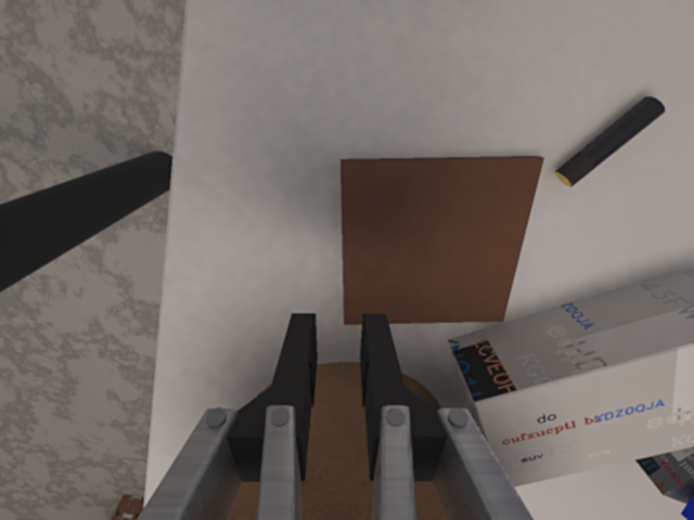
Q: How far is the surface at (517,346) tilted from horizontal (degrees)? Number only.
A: 90
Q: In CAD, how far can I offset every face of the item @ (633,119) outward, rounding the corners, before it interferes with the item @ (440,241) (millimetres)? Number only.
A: 8
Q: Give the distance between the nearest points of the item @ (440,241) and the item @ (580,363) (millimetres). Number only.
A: 5
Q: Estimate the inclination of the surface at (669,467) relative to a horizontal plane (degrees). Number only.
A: 90
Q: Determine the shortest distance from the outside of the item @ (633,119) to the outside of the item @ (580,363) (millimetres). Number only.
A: 74
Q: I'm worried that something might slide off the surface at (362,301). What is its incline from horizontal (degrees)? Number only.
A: 0
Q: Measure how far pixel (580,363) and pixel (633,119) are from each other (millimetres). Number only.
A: 112
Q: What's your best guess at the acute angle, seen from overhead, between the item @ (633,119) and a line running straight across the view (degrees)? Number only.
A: 47
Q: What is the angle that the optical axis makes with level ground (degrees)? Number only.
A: 63
